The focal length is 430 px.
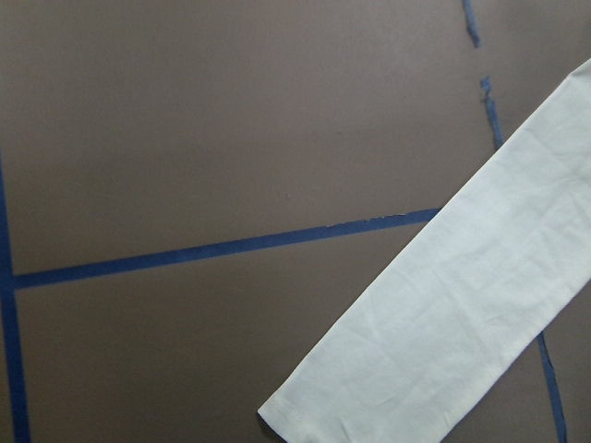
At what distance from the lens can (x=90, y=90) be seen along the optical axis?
32.2cm

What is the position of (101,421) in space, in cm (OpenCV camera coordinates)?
(-13.4, 13.6, 29.5)

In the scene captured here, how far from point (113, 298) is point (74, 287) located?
27mm

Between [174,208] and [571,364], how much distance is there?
0.355m

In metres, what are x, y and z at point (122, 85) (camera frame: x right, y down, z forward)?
(-0.132, -0.106, 0.327)

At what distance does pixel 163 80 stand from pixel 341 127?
145 mm

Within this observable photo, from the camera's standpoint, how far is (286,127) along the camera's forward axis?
34.6cm

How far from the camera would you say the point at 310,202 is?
342mm

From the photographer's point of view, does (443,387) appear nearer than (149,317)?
No

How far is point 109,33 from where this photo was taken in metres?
0.330

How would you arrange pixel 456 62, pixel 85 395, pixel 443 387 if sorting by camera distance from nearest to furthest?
pixel 85 395 < pixel 443 387 < pixel 456 62

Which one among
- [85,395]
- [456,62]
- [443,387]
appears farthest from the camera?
[456,62]

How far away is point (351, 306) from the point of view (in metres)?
0.337

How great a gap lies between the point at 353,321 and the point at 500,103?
236 millimetres

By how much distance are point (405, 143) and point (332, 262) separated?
0.120 meters

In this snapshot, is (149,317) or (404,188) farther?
(404,188)

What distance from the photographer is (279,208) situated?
33.7 centimetres

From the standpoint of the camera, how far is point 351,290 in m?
0.339

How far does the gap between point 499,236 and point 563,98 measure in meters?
0.152

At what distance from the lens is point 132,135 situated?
32.3cm

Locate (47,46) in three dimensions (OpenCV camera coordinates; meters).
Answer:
(-0.186, -0.133, 0.320)

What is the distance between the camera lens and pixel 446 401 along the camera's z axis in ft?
1.115
